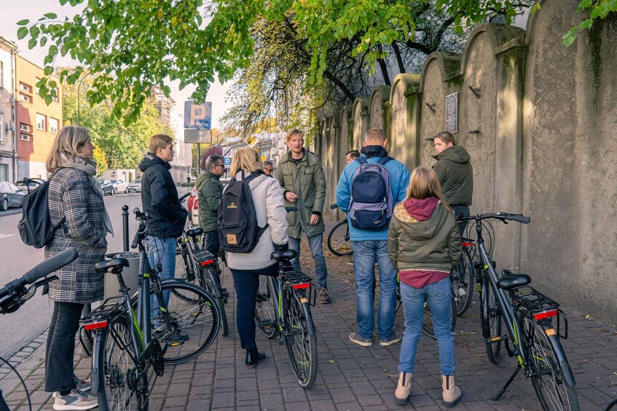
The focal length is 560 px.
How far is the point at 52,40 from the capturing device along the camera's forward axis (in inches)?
309

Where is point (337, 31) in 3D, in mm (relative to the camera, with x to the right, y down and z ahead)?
(373, -2228, 7156)

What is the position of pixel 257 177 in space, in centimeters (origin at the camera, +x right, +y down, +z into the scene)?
(-42, -23, 464)

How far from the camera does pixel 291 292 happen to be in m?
4.59

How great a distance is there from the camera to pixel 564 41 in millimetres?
4965

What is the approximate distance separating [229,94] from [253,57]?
3739 millimetres

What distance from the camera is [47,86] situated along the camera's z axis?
314 inches

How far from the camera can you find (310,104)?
18.9 meters

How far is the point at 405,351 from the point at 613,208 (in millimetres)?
3016

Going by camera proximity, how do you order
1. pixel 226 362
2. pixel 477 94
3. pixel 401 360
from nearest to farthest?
pixel 401 360 < pixel 226 362 < pixel 477 94

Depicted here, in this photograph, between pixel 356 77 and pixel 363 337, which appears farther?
pixel 356 77

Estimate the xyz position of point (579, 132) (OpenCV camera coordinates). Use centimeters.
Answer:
(294, -80, 607)

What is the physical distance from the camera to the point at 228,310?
6.74 m

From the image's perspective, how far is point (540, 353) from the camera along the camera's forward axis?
3545 millimetres

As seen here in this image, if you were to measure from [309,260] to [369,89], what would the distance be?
9.76 metres

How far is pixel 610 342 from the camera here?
516cm

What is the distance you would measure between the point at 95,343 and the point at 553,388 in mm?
2811

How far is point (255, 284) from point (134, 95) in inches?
234

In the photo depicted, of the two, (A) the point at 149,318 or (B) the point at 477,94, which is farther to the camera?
(B) the point at 477,94

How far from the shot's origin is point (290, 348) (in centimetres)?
460

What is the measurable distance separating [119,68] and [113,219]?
12.9 m

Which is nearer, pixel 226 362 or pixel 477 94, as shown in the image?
pixel 226 362

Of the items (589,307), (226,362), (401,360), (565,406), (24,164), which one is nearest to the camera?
(565,406)
